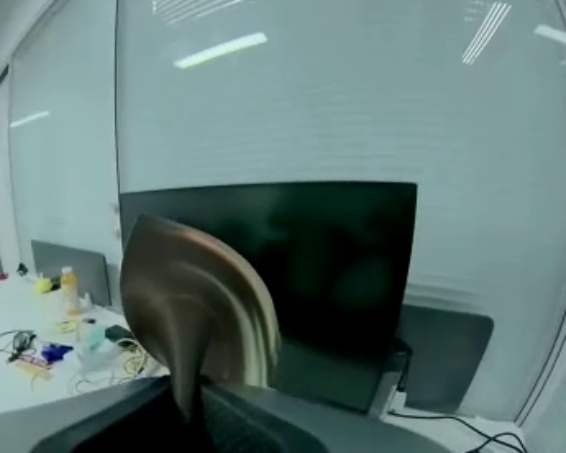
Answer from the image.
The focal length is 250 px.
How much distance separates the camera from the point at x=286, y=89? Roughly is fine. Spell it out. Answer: five hundred fifty-nine millimetres
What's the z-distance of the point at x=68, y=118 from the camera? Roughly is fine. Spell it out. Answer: seven hundred seventy-eight millimetres
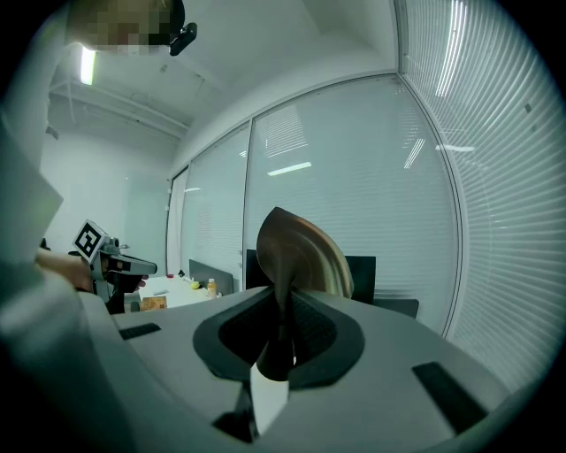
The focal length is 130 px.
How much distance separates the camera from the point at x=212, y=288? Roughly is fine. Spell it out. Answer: eight hundred ninety-one millimetres
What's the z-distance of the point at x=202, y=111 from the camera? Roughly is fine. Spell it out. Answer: one thousand nine hundred thirty-seven millimetres
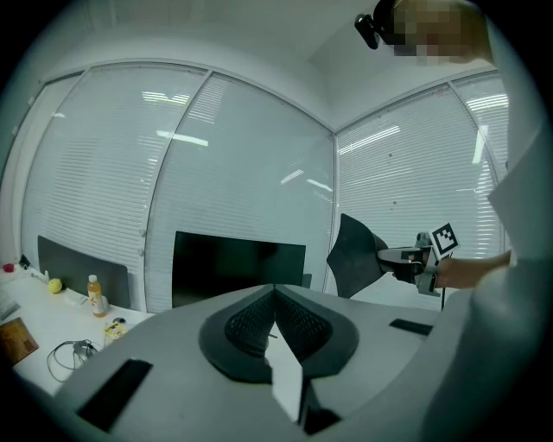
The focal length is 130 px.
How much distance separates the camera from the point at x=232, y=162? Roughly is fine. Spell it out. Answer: six hundred ninety-eight millimetres
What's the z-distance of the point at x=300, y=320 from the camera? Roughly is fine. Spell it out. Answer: seventy-two millimetres
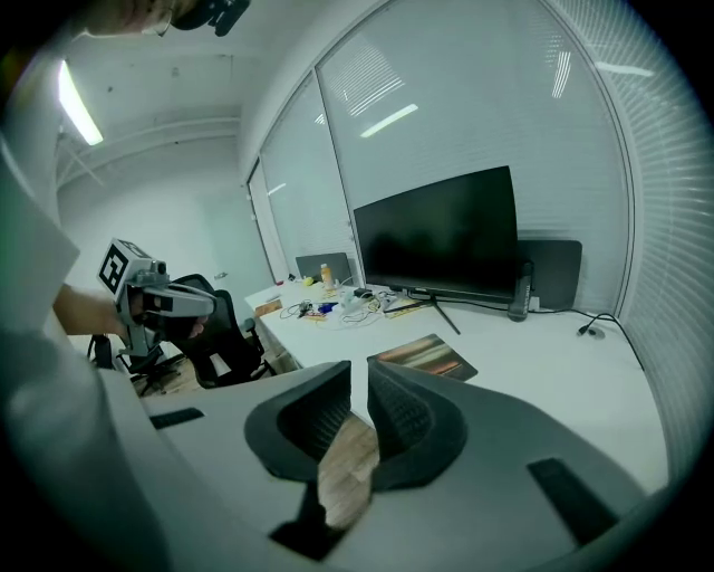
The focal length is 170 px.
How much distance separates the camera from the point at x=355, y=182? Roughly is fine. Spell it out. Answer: eight hundred sixty-nine millimetres
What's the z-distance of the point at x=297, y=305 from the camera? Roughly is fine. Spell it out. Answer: one thousand fifty-three millimetres
